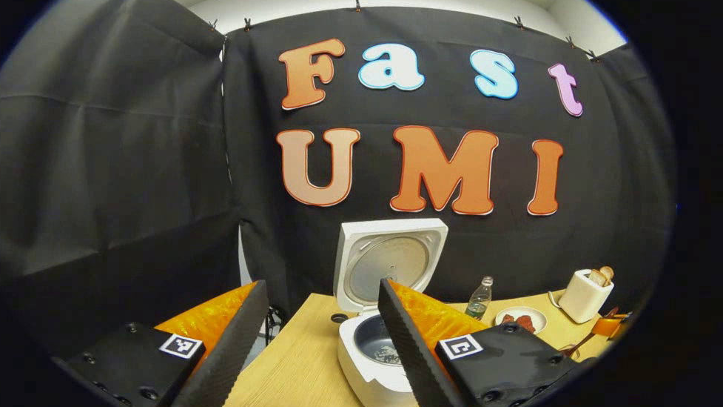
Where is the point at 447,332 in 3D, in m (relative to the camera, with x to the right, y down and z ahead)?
(0.041, 0.065, 0.086)

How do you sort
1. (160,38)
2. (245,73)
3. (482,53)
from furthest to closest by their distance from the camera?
1. (245,73)
2. (482,53)
3. (160,38)

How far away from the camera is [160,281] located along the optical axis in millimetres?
457

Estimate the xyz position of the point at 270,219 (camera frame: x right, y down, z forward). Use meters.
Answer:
(-0.370, 0.080, 0.914)

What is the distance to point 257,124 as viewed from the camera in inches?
32.93

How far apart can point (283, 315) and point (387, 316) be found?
1146 millimetres

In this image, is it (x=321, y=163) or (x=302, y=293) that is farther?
(x=302, y=293)

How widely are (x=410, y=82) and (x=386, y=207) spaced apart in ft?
1.629

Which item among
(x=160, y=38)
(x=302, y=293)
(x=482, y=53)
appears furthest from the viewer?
(x=302, y=293)

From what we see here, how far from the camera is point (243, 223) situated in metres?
0.904

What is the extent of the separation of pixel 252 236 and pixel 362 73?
2.808ft

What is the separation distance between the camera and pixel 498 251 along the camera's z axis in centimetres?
75.6

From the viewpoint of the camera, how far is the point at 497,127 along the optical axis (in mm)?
691

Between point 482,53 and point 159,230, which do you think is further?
point 482,53

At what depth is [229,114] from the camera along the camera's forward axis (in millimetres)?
799

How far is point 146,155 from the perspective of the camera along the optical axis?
0.433 m

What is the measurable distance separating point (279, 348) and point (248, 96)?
103.2 cm

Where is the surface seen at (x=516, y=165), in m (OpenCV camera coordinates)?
(0.561, -0.135, 0.699)

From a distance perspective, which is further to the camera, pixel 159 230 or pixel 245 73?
pixel 245 73

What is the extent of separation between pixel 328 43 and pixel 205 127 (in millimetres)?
609

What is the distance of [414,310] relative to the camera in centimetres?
11.0

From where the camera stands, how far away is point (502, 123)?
0.684 metres

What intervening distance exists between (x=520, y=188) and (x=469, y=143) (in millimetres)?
269
